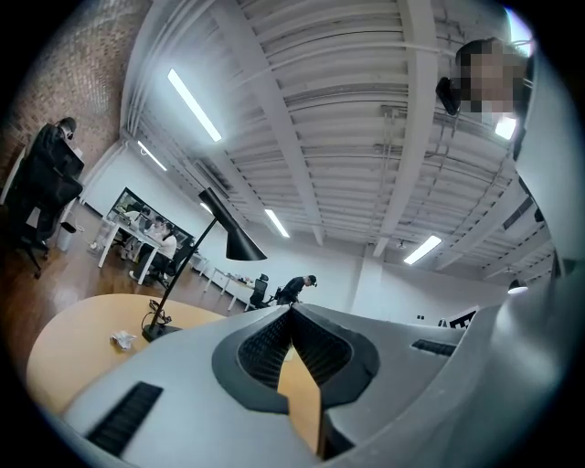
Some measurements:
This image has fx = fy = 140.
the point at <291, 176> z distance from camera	2.8 m
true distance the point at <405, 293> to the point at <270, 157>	4.9 m
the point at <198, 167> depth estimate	3.1 m
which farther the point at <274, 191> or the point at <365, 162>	The point at <274, 191>
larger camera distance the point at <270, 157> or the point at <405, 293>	The point at <405, 293>
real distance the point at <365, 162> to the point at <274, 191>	2.2 m
